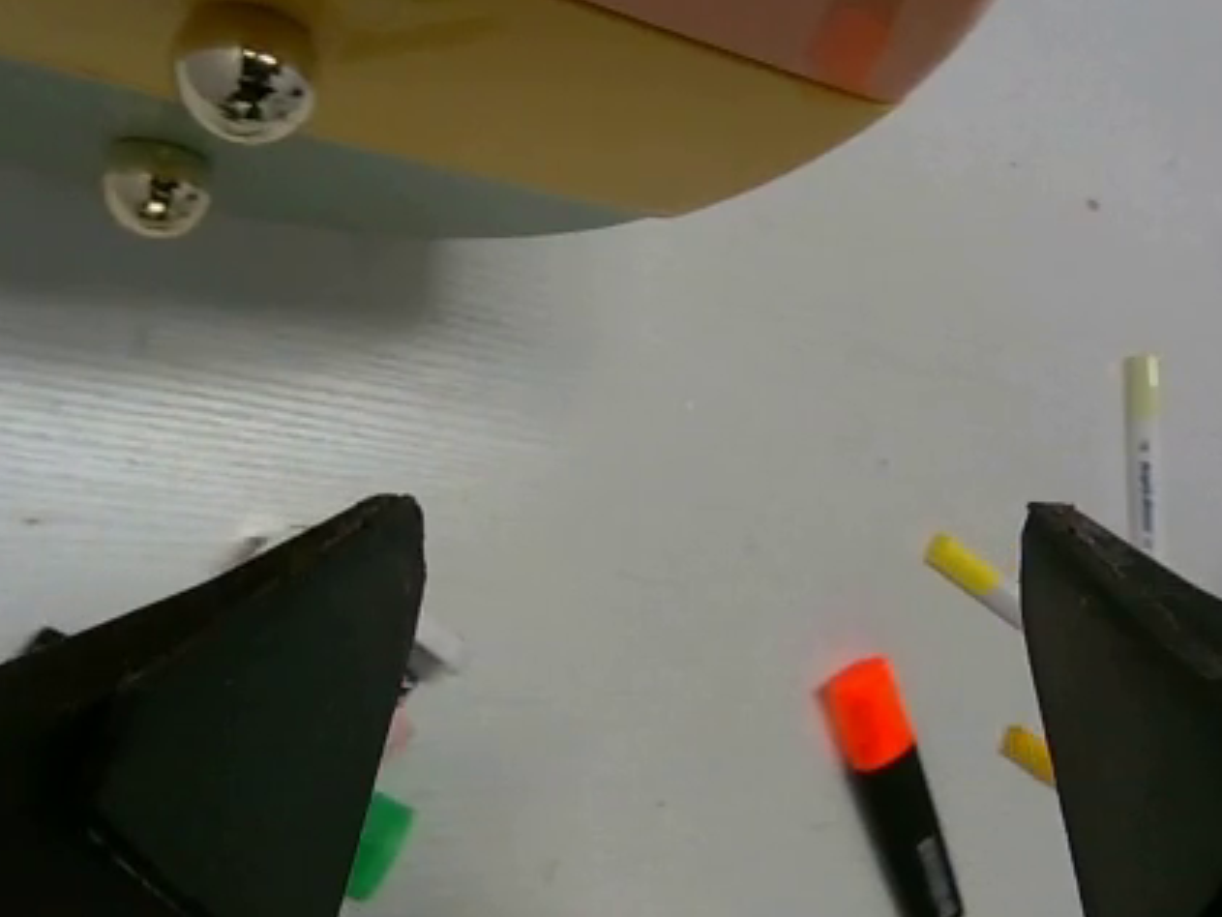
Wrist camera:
The small knob near <239, 59> measures 2.1 cm across.
The z-distance from the camera to the small knob near <239, 59> is 17.8 cm.
The vector from the thin white yellow-tipped pen near <1142, 369> to the small knob near <239, 59> has a length of 45.3 cm.
The distance between the lens and the thin white yellow-tipped pen near <1142, 369> is 54.4 cm.
